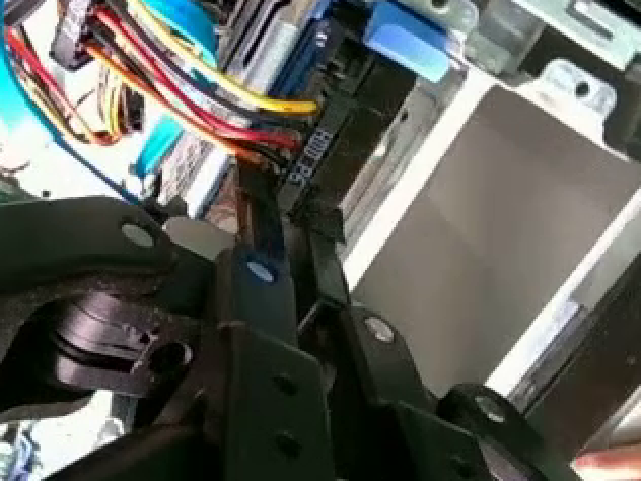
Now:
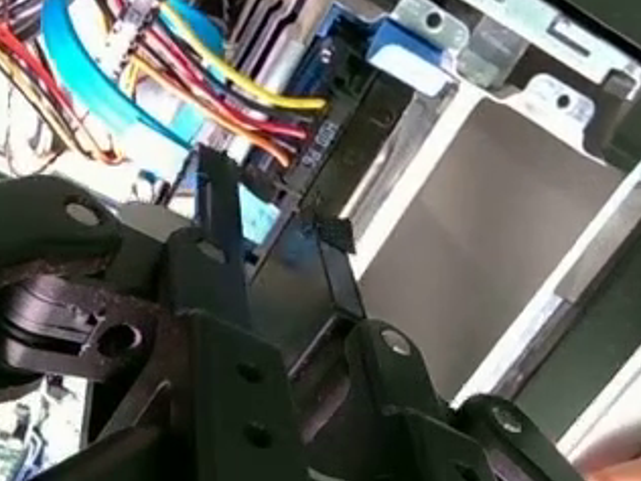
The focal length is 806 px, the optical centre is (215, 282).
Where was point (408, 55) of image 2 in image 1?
[410, 37]
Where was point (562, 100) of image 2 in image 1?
[581, 89]
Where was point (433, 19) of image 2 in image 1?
out of view
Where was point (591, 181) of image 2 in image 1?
[612, 178]
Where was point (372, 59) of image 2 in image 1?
[370, 42]
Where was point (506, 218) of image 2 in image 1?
[517, 216]
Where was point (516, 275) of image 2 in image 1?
[528, 277]
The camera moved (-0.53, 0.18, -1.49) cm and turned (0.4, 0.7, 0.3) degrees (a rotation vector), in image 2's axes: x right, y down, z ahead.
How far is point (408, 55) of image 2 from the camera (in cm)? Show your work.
In image 1: (410, 37)
Lens distortion: small
Corrected for the turn = (410, 37) rotated by (-0.4, -0.7, -0.3) degrees = (398, 43)
Parallax in y = 43 − 55 = -12 px
Pixels from centre = 43 − 282 = -239 px
Depth = (focal length × move down − pixels from centre × move ahead) ÷ parallax = (806 × 0.18 − (-239) × (-1.49)) ÷ (-12) = (145.08 − 356.11) ÷ (-12) = -211.03 ÷ (-12) = 17.6 cm
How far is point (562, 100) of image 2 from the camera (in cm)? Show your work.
In image 1: (581, 89)
Lens distortion: small
Corrected for the turn = (581, 89) rotated by (-0.4, -0.7, -0.3) degrees = (568, 94)
Parallax in x = 568 − 562 = 6 px, too small to triangulate
Depth ≈ 17.9 cm
